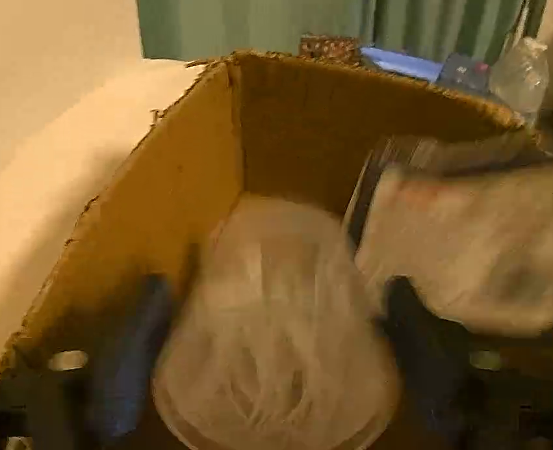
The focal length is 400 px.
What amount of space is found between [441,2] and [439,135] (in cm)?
180.7

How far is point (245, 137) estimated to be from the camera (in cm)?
32.1

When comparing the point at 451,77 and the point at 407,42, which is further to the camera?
the point at 407,42

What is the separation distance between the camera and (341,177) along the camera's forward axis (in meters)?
0.311

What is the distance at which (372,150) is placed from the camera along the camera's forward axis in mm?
284

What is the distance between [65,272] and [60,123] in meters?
0.383

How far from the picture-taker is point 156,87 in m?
0.491

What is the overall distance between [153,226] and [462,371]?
18.1 centimetres

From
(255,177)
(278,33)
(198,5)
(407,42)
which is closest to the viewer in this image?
(255,177)

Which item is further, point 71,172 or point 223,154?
point 71,172

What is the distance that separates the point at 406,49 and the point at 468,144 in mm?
1903

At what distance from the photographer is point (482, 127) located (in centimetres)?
23.1

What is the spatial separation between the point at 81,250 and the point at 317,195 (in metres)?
0.215

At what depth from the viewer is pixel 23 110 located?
0.401m

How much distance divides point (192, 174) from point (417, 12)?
190.3 cm

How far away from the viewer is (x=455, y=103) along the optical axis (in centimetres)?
23.6

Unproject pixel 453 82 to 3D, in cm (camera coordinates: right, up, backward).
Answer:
(68.7, 53.0, -135.9)

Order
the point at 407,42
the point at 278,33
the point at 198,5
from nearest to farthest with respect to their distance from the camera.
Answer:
the point at 198,5 → the point at 278,33 → the point at 407,42

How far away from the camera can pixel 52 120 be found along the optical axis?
1.478 feet

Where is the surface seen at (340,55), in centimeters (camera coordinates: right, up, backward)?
(25.9, 67.2, -148.2)

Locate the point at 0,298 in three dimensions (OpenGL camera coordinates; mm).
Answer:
(-238, -72, -284)

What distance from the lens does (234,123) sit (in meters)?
0.306

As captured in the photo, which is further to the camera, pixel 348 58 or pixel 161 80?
pixel 348 58
